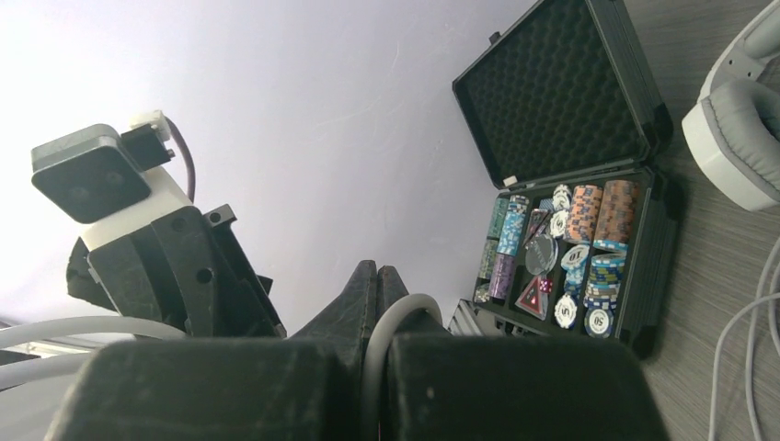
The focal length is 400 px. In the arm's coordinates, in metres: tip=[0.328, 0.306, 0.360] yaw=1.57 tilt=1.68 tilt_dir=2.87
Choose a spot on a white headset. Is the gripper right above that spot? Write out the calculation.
White headset: at (732, 121)
Spot straight below the gripper: right of the image
Gap right in the image ≈ 0.097 m (measured parallel to the ground, though from here the point appears left of the landing spot)
Gap up in the image ≈ 0.169 m
Image right, in the arm's axes = (cos(yaw), sin(yaw)) = (cos(1.57), sin(1.57)) = (0.001, 1.000)
Image up, in the arm's axes = (-sin(yaw), cos(yaw)) = (-1.000, 0.001)
Move = gap right · image right + gap up · image up = 0.097 · (0.001, 1.000) + 0.169 · (-1.000, 0.001) = (-0.169, 0.097) m
Target = tip + move = (0.328, 0.306) + (-0.169, 0.097) = (0.159, 0.403) m
Length of the move = √((-0.169)² + 0.097²) = 0.195 m
Lined up (within 0.02 m)? 0.195 ≥ 0.02, so no
